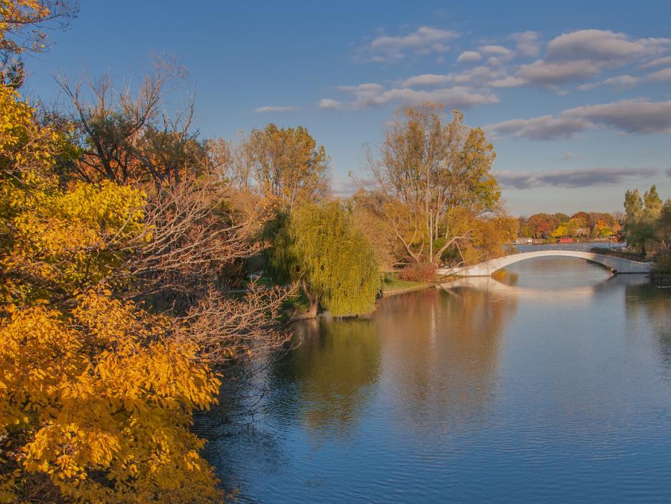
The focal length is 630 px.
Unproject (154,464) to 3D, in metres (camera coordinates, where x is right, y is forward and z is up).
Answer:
(-2.82, 9.86, -3.30)

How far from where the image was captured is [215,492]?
37.8ft

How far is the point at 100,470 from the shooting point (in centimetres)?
1139

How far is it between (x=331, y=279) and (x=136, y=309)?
1975 cm

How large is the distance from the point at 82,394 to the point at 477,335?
24754 millimetres

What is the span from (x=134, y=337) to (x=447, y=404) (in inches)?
471

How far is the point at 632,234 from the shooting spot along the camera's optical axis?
7323cm

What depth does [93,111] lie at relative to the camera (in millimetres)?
23850

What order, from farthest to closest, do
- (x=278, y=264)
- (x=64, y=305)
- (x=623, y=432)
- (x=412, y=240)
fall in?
1. (x=412, y=240)
2. (x=278, y=264)
3. (x=623, y=432)
4. (x=64, y=305)

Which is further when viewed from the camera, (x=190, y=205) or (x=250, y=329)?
(x=250, y=329)

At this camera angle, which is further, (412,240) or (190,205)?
(412,240)

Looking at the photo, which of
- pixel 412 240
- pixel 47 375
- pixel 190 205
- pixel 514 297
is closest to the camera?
pixel 47 375

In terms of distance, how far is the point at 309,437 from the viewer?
56.4 ft

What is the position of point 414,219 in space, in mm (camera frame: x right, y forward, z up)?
(7380, 59321, 3001)

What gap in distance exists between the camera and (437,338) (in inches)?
1195

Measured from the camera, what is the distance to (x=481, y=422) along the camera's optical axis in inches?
703

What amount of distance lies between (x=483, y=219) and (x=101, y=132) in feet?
153

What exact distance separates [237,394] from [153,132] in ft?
37.5

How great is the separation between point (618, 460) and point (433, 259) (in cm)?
4464

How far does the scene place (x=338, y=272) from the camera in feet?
114

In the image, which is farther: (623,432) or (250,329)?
(250,329)

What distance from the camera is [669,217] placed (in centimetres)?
5356

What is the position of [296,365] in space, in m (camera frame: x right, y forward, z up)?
(-1.49, 24.34, -4.36)
